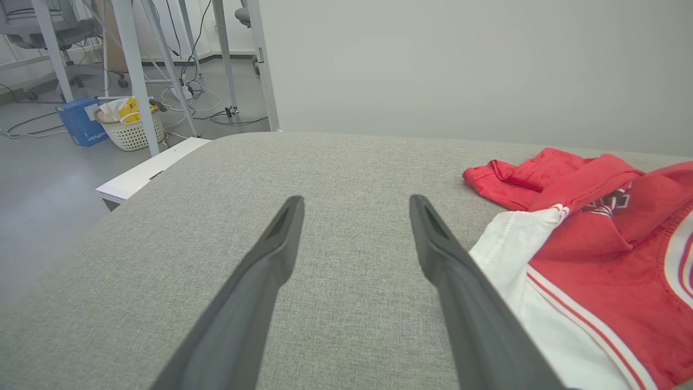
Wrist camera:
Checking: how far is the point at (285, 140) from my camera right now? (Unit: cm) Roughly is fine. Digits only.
44
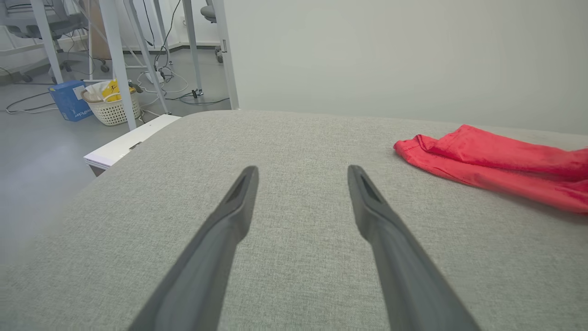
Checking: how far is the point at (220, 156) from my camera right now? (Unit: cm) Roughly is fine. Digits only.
32
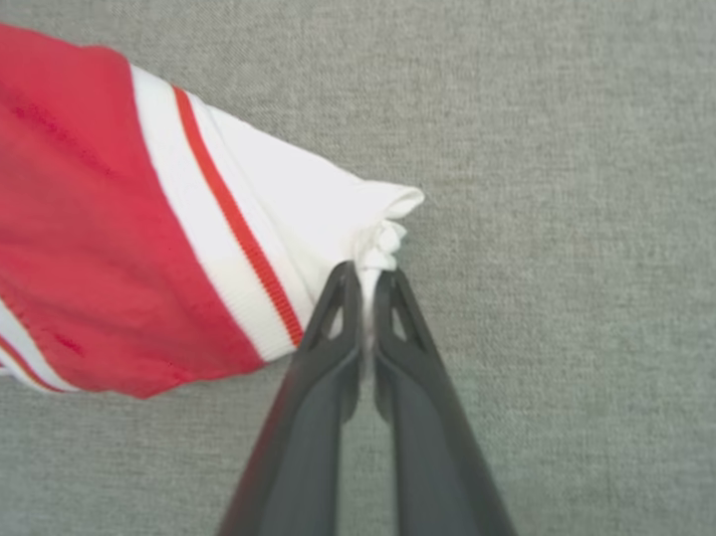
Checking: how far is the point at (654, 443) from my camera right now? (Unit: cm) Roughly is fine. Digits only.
14
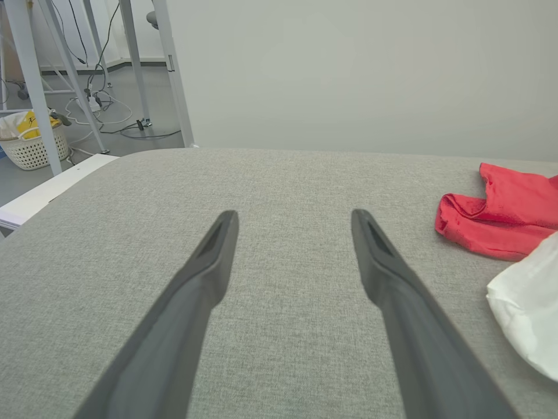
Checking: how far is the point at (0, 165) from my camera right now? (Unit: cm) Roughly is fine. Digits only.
123
